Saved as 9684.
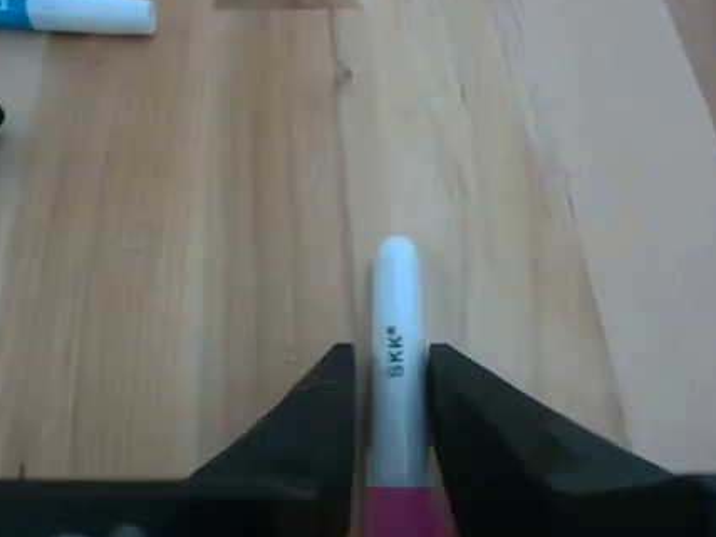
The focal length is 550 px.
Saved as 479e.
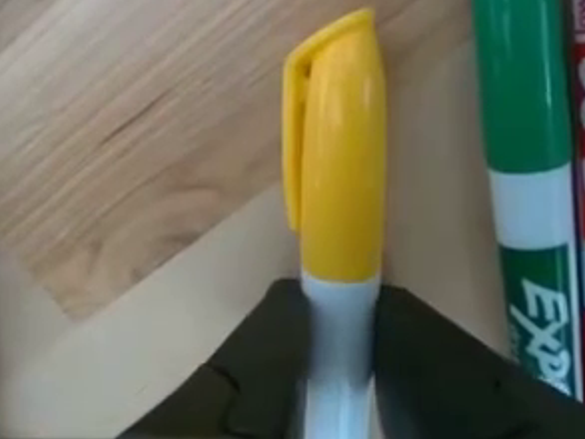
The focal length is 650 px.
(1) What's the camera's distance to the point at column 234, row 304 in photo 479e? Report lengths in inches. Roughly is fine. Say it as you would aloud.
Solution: Four inches
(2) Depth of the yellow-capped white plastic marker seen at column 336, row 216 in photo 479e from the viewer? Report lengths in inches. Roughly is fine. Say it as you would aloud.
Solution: Four inches
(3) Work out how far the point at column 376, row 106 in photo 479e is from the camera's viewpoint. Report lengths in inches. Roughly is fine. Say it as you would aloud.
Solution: Four inches
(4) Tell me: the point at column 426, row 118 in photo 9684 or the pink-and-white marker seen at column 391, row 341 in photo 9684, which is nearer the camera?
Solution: The pink-and-white marker seen at column 391, row 341 in photo 9684
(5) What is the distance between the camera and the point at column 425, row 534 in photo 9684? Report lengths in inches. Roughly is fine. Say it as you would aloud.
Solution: Four inches
